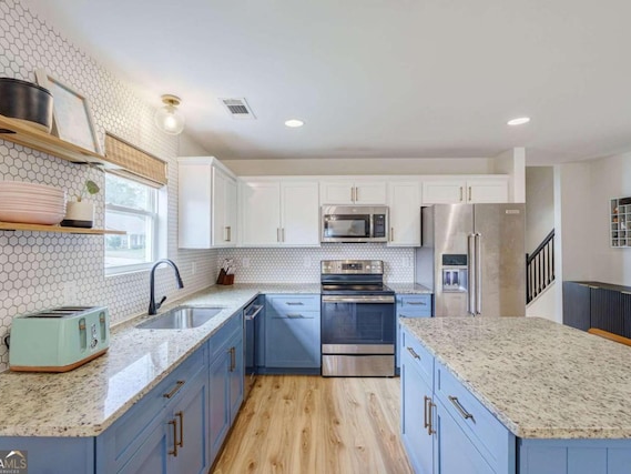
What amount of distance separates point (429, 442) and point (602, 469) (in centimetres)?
80

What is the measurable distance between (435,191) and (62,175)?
3.39 m

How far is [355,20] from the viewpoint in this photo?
147 cm

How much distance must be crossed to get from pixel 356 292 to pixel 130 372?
2.35 meters

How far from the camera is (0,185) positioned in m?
1.13

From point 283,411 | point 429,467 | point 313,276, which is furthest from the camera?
point 313,276

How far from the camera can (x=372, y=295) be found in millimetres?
3258

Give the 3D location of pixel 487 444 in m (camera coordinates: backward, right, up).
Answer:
(-1.03, 0.57, -0.69)

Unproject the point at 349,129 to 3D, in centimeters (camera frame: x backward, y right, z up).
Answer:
(-289, 33, 102)

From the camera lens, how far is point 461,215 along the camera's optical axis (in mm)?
3173

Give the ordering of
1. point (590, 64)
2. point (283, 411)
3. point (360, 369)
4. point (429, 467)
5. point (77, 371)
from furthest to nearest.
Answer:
point (360, 369), point (283, 411), point (590, 64), point (429, 467), point (77, 371)

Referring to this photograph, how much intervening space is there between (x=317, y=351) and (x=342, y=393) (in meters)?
0.49

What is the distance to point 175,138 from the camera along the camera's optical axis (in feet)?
9.21

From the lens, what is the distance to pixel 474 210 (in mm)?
3163

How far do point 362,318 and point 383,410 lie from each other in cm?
88

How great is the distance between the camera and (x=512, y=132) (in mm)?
2999

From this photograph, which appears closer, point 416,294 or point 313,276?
point 416,294

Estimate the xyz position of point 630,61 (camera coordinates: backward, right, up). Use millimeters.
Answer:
(-1834, 1866, 1038)

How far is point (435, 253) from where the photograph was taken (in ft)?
10.5

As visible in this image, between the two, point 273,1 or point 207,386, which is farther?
point 207,386

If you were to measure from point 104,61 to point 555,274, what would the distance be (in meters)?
5.69

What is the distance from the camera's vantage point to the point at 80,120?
5.20 feet

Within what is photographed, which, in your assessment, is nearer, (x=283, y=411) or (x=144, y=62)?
(x=144, y=62)
